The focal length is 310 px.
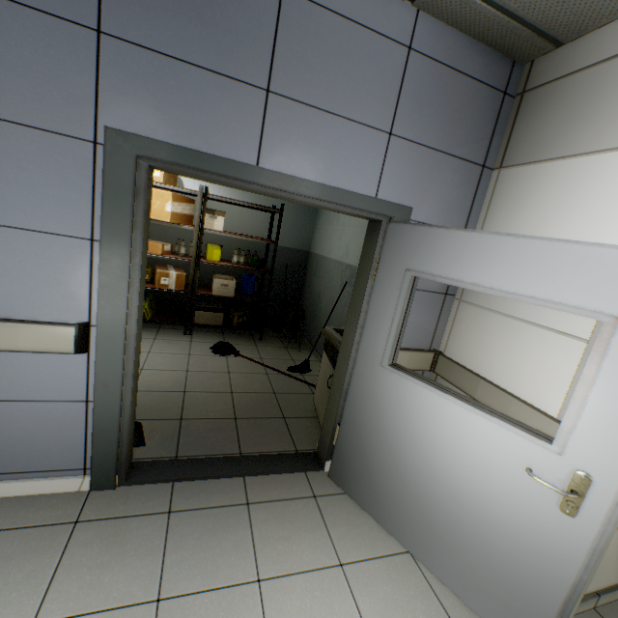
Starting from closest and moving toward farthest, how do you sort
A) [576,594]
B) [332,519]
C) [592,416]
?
1. [592,416]
2. [576,594]
3. [332,519]

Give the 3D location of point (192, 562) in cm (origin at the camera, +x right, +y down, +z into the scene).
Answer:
(-65, 141, 172)

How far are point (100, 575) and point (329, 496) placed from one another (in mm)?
1443

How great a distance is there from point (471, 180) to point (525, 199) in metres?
0.40

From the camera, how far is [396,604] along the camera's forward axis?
1708 millimetres

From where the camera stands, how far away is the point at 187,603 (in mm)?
1536

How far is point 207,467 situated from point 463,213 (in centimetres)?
274

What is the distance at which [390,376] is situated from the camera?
207 cm

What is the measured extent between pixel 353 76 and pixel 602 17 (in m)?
1.34

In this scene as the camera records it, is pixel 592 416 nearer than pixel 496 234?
Yes

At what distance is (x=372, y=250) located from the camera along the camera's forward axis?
2.23 metres

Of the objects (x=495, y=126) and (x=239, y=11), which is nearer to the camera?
(x=239, y=11)

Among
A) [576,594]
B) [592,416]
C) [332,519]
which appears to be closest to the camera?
[592,416]

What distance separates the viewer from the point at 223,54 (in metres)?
1.63

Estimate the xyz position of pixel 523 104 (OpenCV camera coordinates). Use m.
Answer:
(1.49, -1.42, 2.14)

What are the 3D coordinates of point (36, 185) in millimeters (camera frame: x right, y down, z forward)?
(-1362, -615, 1543)

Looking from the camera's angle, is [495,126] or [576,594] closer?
[576,594]

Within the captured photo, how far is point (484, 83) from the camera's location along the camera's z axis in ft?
6.94

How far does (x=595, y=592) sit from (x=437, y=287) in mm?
2123

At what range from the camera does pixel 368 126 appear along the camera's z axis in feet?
6.42

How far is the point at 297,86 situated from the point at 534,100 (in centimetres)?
161

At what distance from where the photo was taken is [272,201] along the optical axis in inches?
216

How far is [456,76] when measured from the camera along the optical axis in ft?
6.70
